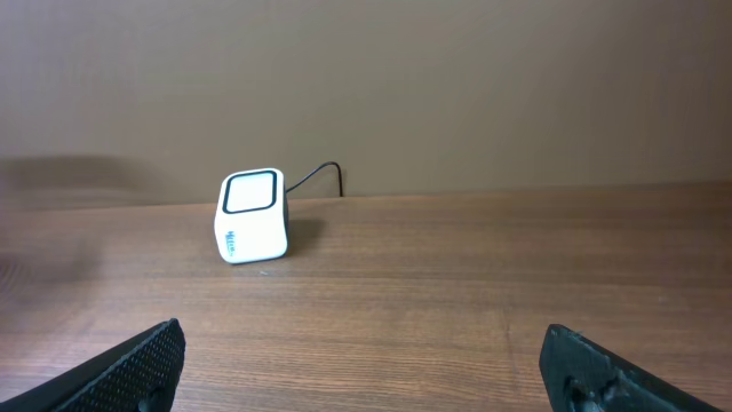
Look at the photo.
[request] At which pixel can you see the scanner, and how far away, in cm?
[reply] 253,215, 47.5 centimetres
